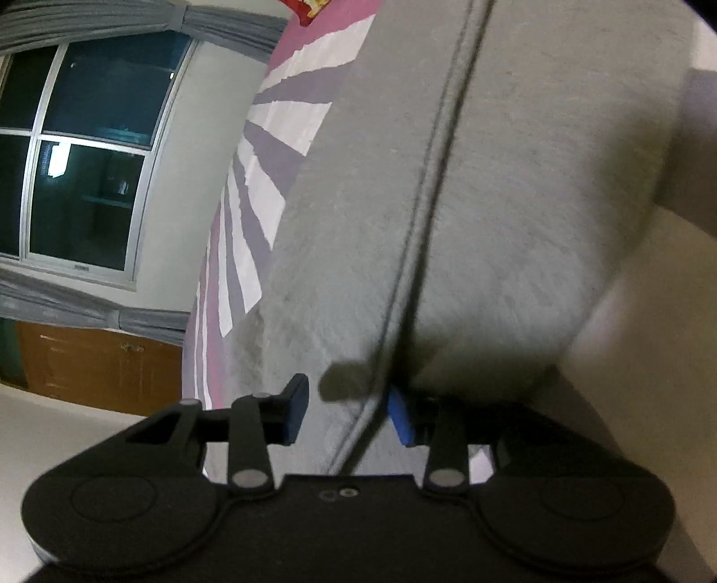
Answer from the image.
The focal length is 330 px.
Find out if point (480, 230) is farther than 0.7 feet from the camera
no
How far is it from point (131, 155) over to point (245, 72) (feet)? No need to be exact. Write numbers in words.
three feet
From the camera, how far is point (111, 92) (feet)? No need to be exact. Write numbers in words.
four feet
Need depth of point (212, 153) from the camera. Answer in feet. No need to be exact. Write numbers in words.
five feet
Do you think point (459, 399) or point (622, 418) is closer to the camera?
point (622, 418)
